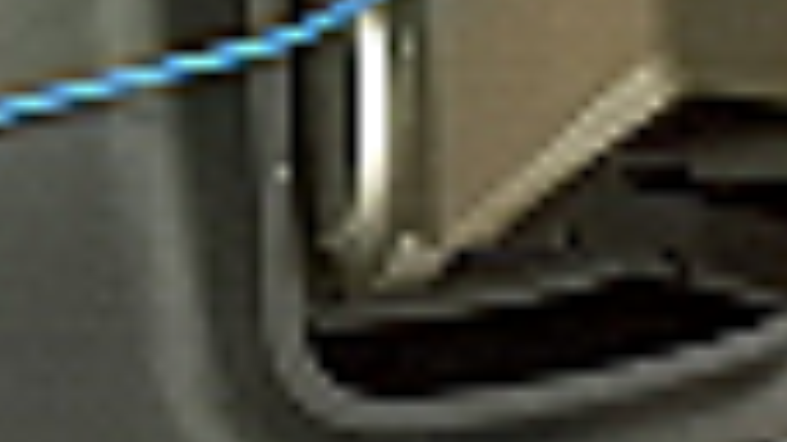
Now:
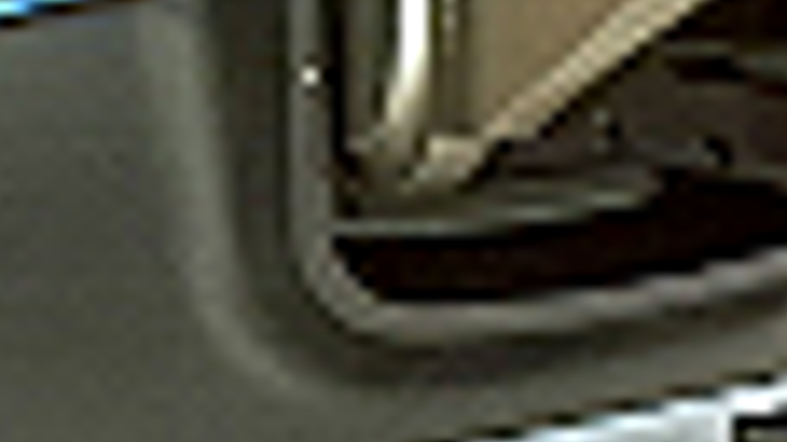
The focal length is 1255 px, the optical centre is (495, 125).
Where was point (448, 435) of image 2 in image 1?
out of view
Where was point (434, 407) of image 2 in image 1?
out of view
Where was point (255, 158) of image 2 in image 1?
[226, 259]
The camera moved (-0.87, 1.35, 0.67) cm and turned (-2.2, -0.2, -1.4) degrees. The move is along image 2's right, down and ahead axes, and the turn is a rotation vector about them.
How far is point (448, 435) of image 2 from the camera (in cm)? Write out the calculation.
Same point in image 1: out of view, so can't triangulate
Depth ≈ 40.2 cm
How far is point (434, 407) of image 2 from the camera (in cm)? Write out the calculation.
Same point in image 1: out of view, so can't triangulate
Depth ≈ 39.8 cm
